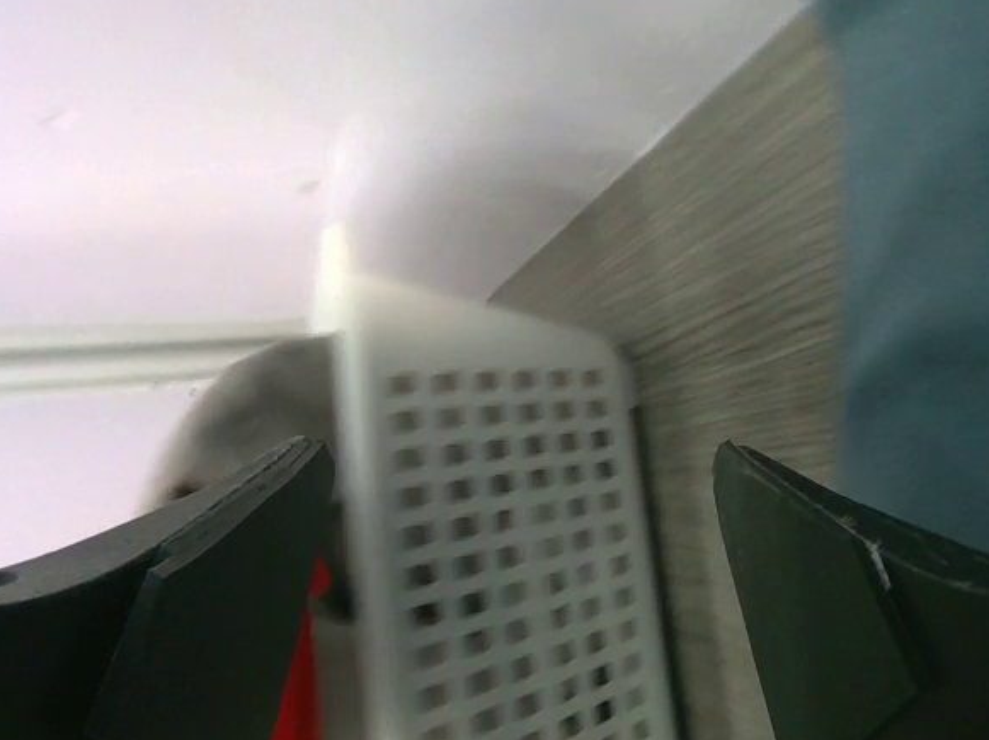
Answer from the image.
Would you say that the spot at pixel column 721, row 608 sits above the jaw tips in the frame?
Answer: no
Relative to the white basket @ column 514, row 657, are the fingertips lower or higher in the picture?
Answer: higher
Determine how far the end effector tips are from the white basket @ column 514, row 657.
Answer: approximately 3.0 inches
